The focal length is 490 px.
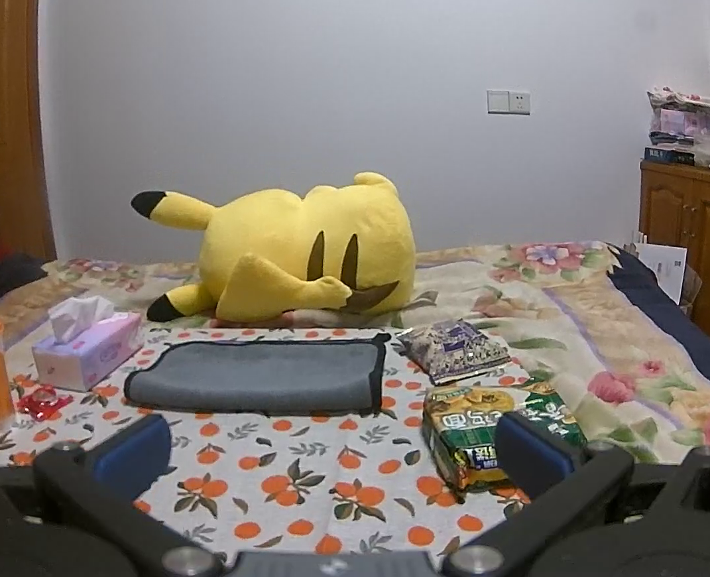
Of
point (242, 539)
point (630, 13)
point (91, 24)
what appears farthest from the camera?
point (91, 24)

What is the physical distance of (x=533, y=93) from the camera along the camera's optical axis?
1732mm

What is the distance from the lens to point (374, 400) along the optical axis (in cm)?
52.0

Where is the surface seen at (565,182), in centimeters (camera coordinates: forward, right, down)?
(181.9, 85.0, -43.1)

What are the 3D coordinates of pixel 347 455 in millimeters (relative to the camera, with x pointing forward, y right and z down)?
(446, -7, 157)

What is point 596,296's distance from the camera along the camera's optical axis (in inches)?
35.64

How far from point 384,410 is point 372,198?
0.43 meters

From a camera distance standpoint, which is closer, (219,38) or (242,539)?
(242,539)

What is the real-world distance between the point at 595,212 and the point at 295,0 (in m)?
1.47

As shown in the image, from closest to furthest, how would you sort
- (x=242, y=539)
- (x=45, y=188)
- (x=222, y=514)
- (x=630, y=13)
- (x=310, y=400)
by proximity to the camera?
(x=242, y=539) < (x=222, y=514) < (x=310, y=400) < (x=630, y=13) < (x=45, y=188)

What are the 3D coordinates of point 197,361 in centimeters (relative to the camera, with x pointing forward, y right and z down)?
(62.5, -21.0, 9.7)

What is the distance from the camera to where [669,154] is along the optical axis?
155.8 centimetres

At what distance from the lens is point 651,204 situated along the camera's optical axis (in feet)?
5.62

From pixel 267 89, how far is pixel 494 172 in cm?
94.3

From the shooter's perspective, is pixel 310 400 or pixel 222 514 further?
pixel 310 400

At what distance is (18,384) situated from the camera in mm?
555

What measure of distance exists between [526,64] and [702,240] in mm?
933

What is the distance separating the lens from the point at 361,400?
51.7 cm

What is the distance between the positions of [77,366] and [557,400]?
56.3 cm

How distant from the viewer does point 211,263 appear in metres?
0.84

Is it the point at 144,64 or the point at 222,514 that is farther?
the point at 144,64

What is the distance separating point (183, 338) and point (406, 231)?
411 mm

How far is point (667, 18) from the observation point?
155.5cm
